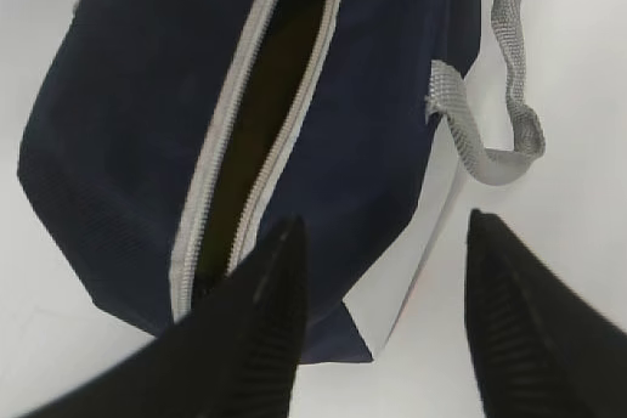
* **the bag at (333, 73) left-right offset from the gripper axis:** Left 16 mm.
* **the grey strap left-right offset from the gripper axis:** Right 45 mm.
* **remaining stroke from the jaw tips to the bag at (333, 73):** 99 mm.
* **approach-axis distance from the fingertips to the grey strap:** 113 mm.
